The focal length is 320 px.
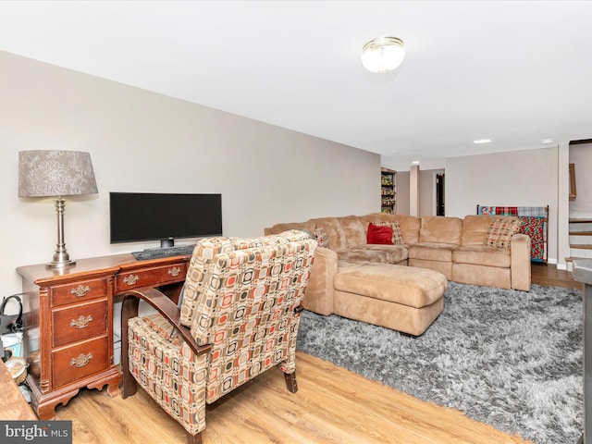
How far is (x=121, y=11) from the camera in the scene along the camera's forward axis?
5.57ft

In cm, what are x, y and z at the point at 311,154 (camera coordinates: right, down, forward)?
(22, -100, 475)

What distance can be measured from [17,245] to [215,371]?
1713mm

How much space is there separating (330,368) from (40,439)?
168cm

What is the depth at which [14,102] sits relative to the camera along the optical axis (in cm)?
216

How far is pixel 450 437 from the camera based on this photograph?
1.61 metres

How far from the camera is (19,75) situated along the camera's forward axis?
2.19 m

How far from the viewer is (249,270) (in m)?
1.42

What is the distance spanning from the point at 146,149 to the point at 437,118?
126 inches

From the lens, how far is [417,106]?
3.35m

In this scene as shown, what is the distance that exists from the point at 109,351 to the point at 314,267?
1.87m

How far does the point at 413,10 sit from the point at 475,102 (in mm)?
1951

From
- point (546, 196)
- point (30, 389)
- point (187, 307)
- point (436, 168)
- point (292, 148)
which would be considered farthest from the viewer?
point (436, 168)

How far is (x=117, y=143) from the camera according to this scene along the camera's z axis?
266cm

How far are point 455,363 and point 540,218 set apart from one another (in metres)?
4.96

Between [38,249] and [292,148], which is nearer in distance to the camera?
[38,249]

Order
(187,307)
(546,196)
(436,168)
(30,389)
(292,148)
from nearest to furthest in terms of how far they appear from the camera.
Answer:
(187,307) < (30,389) < (292,148) < (546,196) < (436,168)

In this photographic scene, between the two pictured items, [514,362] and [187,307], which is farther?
[514,362]

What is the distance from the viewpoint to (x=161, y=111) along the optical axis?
9.70 feet

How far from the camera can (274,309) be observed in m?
1.70

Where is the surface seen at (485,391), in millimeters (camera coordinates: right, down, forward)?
(1140, 1023, 1946)

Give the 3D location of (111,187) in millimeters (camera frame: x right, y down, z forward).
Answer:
(-1504, -283, 2633)

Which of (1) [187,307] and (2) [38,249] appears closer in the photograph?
(1) [187,307]
